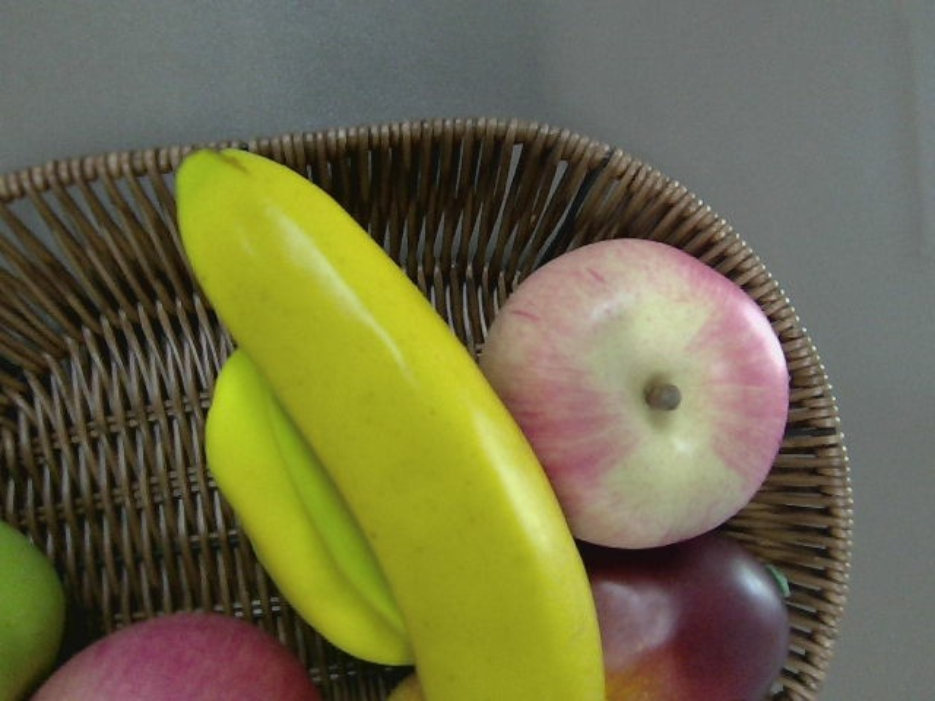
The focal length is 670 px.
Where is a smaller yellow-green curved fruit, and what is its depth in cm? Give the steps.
Location: (287, 511)
Opposite edges: (217, 393), (380, 664)
Size in pixels = √((380 - 217)² + (664 - 393)²) = 316 px
Physical size ≈ 8.2 cm
Depth = focal length · physical size / size in pixels = 670 · 8.2 / 316 = 17.4 cm
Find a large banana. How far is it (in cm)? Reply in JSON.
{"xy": [393, 438], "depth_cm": 13.7}
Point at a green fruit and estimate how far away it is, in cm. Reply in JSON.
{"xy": [22, 614], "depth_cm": 16.7}
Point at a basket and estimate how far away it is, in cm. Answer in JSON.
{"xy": [439, 161], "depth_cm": 20.8}
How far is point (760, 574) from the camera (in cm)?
19.4
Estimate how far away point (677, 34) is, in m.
0.258
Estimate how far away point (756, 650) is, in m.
0.183
